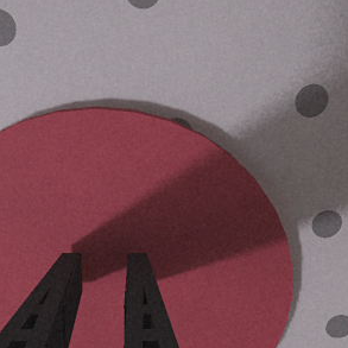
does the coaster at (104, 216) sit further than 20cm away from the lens No
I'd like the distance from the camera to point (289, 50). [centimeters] 10.2cm
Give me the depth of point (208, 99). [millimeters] 104mm
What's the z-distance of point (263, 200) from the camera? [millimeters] 109mm
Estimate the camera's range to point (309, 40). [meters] 0.102m
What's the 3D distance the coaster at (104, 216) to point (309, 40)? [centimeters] 6.4cm
